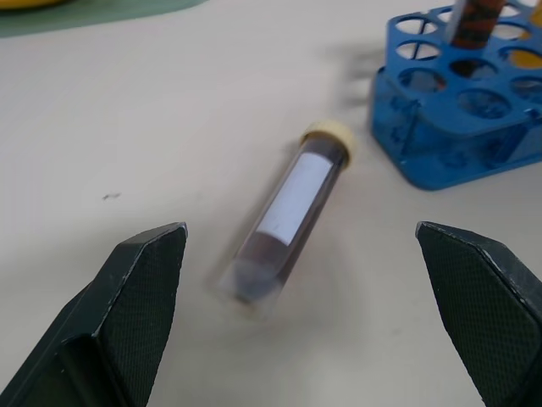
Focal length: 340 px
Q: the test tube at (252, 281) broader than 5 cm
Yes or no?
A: no
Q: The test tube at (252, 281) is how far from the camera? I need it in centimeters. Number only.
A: 14.3
